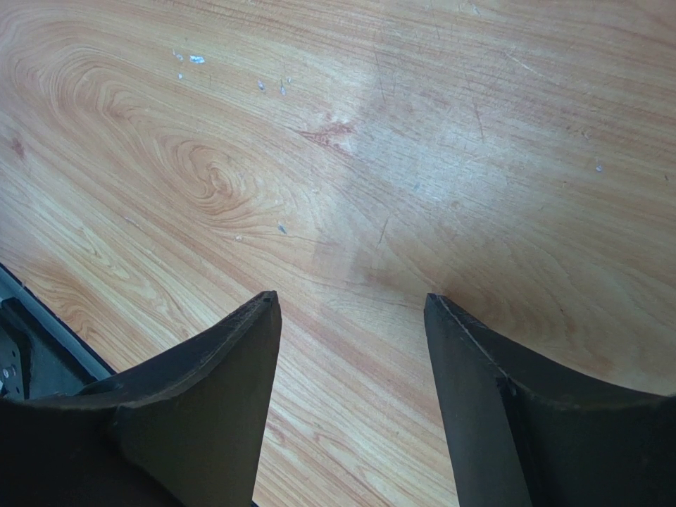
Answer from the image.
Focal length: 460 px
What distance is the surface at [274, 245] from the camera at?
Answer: It's 19 centimeters away.
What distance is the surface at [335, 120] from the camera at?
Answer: It's 16 centimeters away.
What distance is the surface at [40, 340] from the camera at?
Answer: It's 37 centimeters away.
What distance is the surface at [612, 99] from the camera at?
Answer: It's 11 centimeters away.
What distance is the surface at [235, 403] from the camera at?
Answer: It's 10 centimeters away.
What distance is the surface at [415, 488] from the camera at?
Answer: It's 18 centimeters away.
